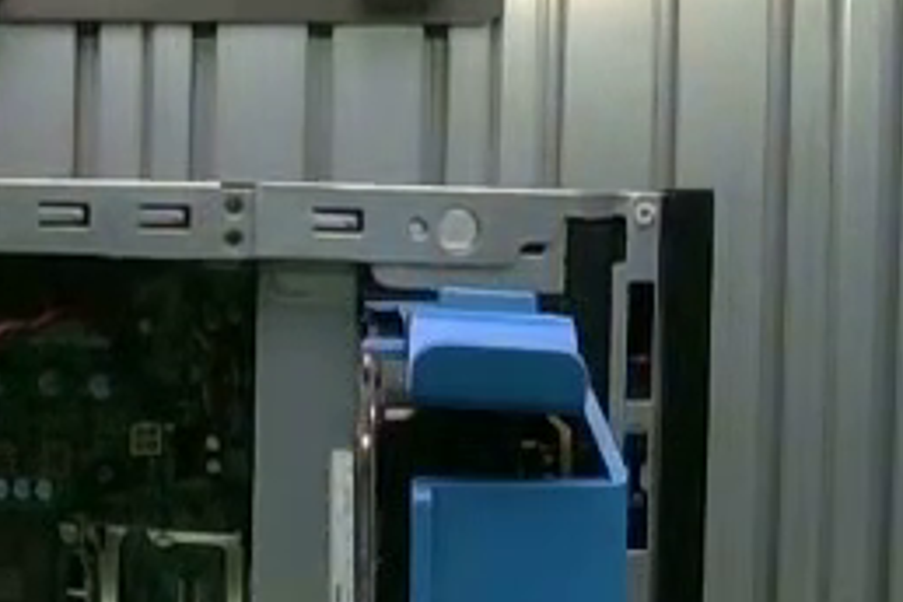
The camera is 48 centimeters above the table.
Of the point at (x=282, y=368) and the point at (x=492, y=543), the point at (x=492, y=543) is higher.
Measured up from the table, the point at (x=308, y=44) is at 0 centimeters.
